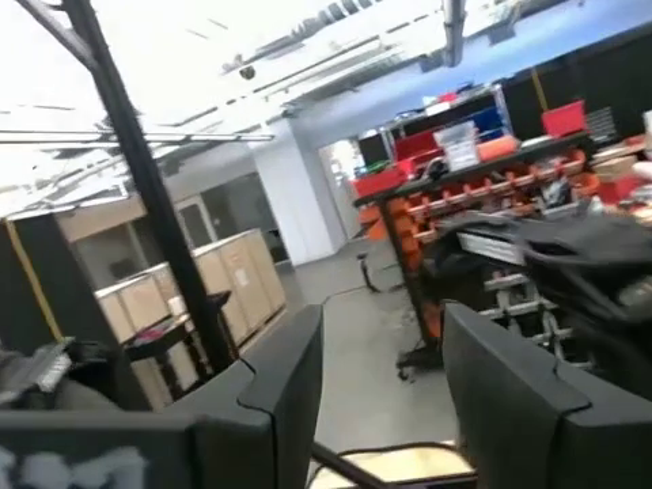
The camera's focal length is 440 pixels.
**Question:** Taking 40 cm as the threshold, is the point at (641, 285) beyond it from the camera? Yes or no?
**Answer:** No

**Question:** What's the depth of the point at (375, 389) in this frame? Tell me briefly.
**Answer:** Approximately 298 cm.

**Question:** For this image, is the point at (444, 116) less than 500 cm away from the camera? Yes or no?
**Answer:** Yes

